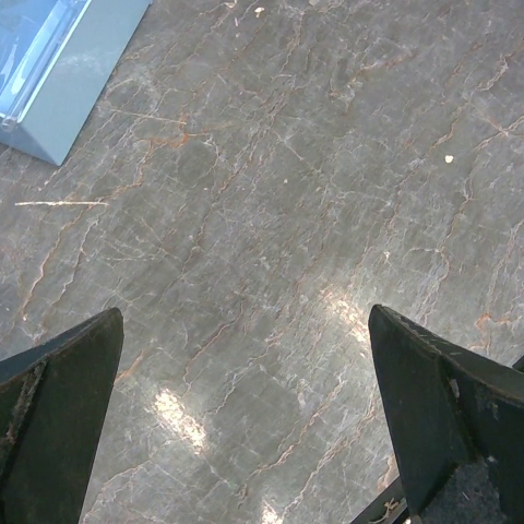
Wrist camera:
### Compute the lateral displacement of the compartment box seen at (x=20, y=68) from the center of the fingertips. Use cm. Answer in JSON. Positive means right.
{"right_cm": -18.0}

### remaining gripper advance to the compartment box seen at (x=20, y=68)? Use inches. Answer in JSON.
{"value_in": 9.9}

